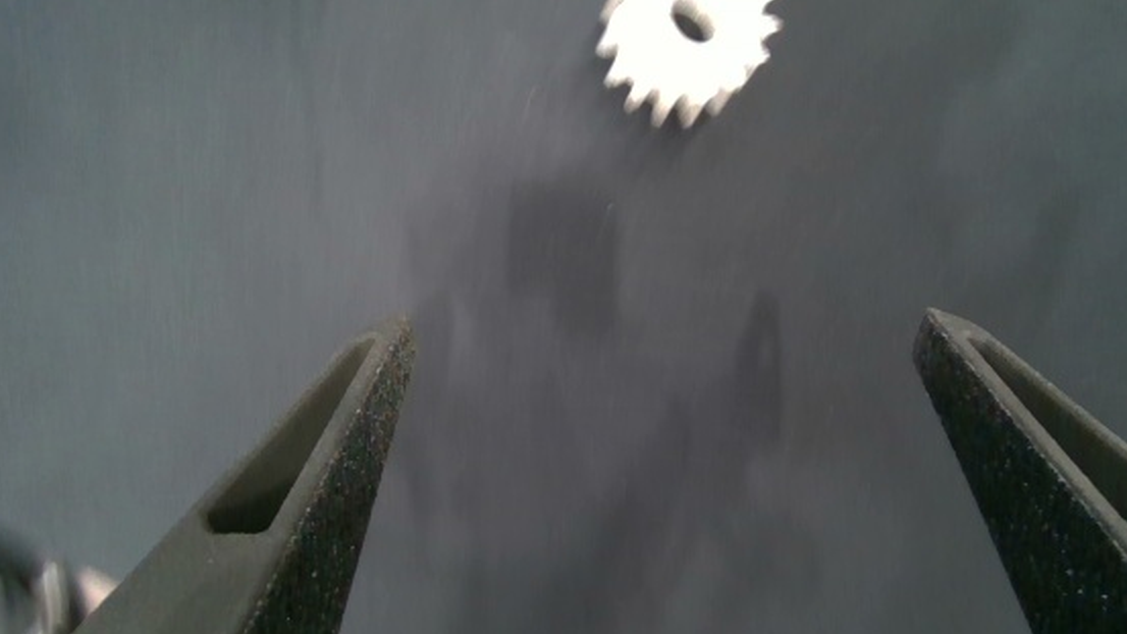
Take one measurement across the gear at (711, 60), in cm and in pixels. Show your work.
Physical size ≈ 4.1 cm
Opposite edges: (614, 60), (765, 60)
Size in the image = 765 - 614 = 151 px
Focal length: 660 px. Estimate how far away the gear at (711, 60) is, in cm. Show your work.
Distance from the camera = focal length * physical size / size in the image = 660 * 4.1 / 151 = 17.9 cm
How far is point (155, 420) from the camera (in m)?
0.201
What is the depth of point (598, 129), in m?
0.195
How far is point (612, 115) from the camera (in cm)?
19.5
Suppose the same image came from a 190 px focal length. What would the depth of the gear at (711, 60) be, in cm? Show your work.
Distance from the camera = focal length * physical size / size in the image = 190 * 4.1 / 151 = 5.2 cm
